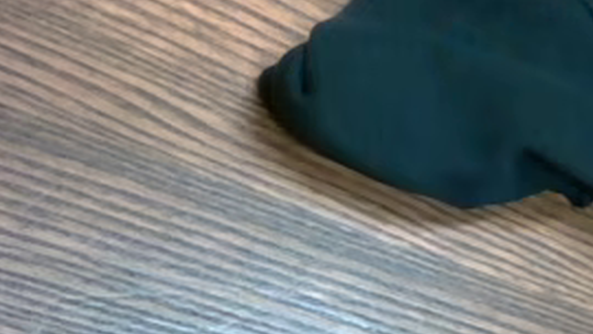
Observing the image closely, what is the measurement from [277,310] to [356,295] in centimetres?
2.2

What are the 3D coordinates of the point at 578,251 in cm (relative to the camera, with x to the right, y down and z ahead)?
(9.0, 2.7, 21.6)

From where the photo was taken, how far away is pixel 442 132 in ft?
0.619

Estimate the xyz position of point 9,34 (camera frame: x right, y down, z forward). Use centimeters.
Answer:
(-6.6, -3.1, 19.1)

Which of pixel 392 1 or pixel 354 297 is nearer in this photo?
pixel 354 297

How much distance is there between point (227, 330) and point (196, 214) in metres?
0.030

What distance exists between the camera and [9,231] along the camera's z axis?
0.543 feet

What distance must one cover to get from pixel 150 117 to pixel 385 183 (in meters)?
0.064

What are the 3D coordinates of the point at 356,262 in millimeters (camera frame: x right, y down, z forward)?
(16, 25, 188)

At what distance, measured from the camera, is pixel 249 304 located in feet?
0.568

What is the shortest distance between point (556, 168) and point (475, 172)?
0.025 meters

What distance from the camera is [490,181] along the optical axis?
19.2 cm

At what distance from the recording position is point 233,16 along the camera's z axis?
0.712ft

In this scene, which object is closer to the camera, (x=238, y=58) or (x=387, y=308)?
(x=387, y=308)

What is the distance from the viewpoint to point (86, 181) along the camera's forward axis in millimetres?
177

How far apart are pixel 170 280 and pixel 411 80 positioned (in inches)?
3.12

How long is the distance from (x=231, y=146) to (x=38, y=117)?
0.145 ft

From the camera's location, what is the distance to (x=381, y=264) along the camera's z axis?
0.624 feet

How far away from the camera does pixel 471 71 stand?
0.193m

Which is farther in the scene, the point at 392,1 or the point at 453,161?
the point at 392,1

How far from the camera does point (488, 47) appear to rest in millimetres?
207
